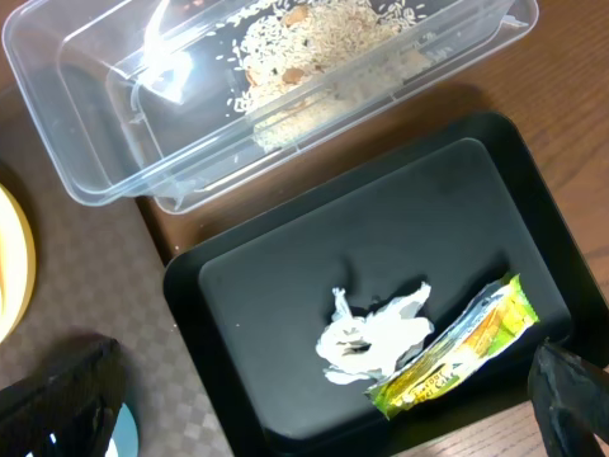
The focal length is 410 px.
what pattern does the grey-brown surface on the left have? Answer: small checkered squares
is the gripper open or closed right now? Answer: The gripper is open, with its fingers wide apart.
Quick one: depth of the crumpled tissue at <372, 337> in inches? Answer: 11.7 in.
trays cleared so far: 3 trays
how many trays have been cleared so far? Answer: 3 trays
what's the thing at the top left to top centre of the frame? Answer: a clear plastic container
